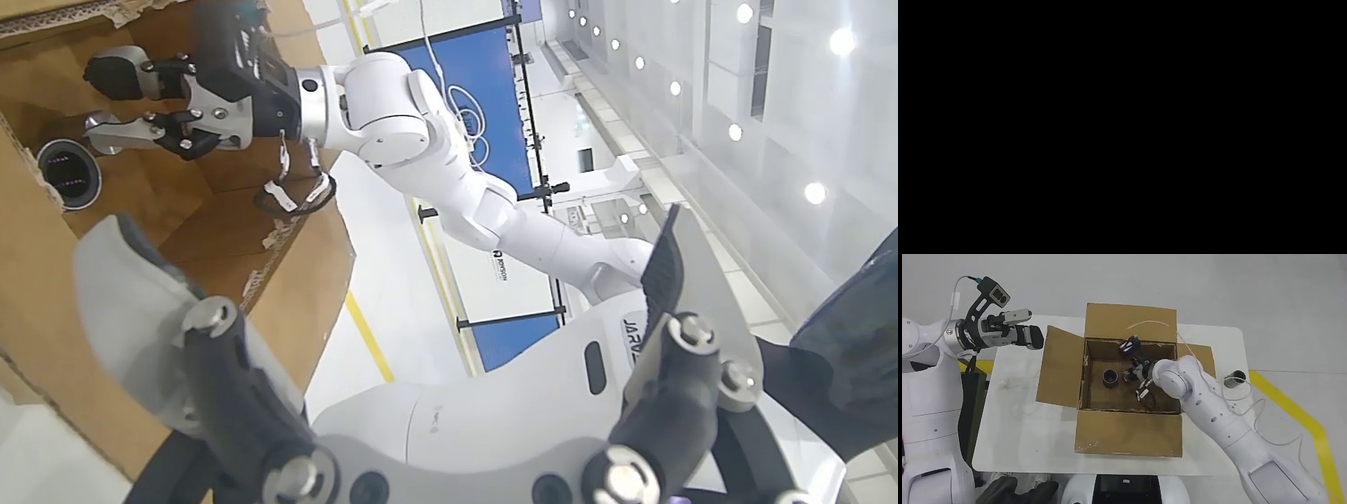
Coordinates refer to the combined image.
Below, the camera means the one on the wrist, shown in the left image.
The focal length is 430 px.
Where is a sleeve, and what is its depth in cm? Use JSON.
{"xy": [70, 173], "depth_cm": 28.8}
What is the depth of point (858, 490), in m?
3.911
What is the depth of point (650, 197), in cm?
686.7
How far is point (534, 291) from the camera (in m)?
4.034
